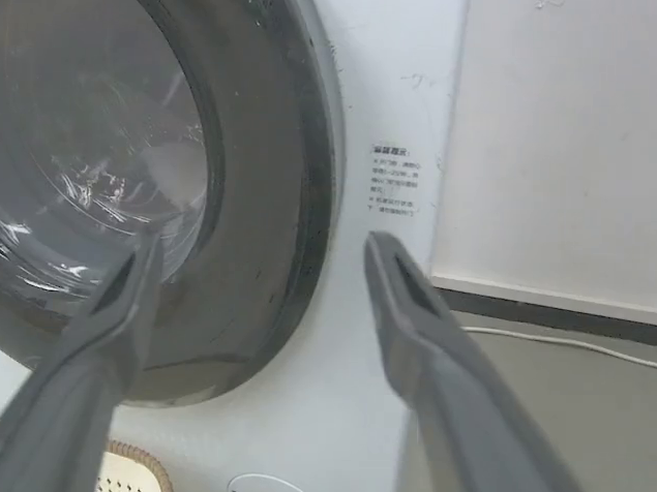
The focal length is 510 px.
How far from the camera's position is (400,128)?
320 mm

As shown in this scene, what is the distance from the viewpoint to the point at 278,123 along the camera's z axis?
0.295m

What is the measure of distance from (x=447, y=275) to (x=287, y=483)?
55.6 cm

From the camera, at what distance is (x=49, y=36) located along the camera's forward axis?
0.388 metres

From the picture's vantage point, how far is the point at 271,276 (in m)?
0.344

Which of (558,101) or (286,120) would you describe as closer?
(286,120)

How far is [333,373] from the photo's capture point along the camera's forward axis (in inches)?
16.91

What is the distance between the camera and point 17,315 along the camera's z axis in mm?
461

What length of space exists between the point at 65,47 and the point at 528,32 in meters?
0.640

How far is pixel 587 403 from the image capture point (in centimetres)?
83.5

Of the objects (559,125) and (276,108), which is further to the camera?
(559,125)

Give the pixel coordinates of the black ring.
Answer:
(271,159)

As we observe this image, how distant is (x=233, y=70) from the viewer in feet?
0.962

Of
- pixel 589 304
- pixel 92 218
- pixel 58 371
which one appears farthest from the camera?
pixel 589 304

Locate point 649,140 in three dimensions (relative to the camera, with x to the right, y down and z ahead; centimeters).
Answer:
(46.2, -15.6, 79.4)

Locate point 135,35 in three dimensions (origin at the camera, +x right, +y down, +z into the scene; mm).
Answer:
(-149, -164, 366)

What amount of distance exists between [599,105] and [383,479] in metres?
0.622

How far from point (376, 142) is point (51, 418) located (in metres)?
0.285
